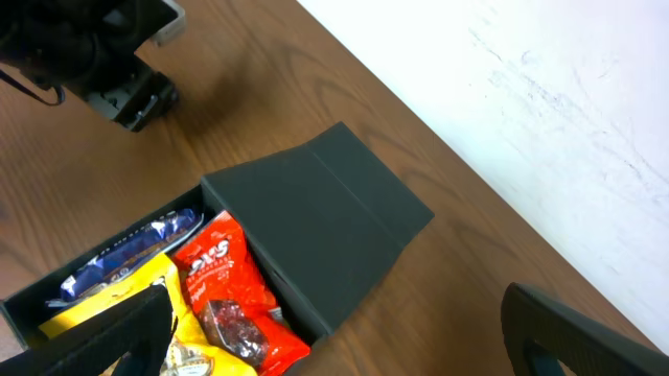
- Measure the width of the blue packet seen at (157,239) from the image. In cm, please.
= 3.0
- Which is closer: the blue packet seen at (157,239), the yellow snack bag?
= yellow snack bag
